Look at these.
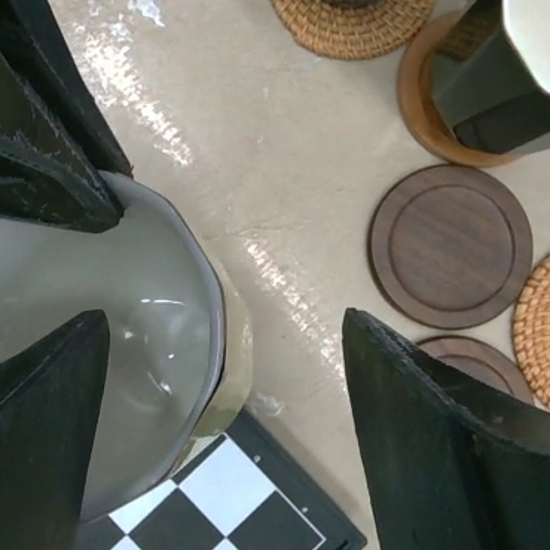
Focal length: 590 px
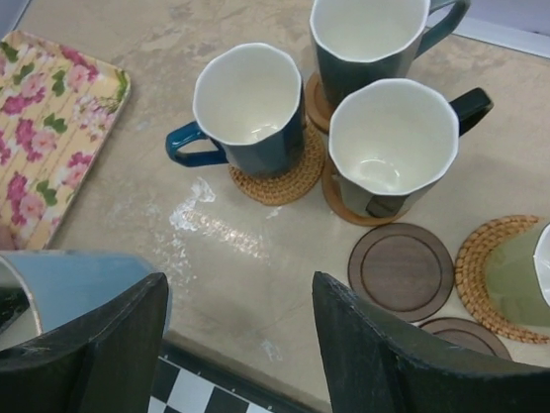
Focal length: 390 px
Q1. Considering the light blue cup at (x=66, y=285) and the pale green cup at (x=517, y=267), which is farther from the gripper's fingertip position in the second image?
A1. the pale green cup

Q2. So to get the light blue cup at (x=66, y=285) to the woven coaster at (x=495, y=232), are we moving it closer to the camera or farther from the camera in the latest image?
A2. farther

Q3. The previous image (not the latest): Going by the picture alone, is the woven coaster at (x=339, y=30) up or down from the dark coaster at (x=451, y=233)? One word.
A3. up

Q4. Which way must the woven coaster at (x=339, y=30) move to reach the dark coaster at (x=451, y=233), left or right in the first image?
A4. right

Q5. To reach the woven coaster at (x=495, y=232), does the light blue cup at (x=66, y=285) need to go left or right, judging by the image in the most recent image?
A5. right

